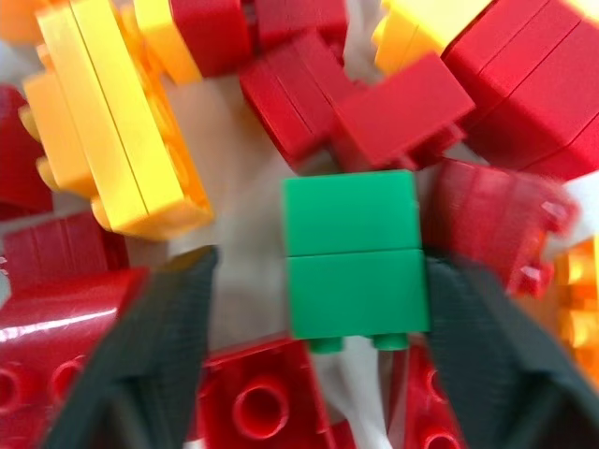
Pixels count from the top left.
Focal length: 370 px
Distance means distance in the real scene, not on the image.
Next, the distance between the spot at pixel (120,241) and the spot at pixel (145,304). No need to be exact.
4 cm
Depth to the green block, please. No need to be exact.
9 cm
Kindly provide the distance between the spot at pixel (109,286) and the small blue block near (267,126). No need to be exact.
Not in view
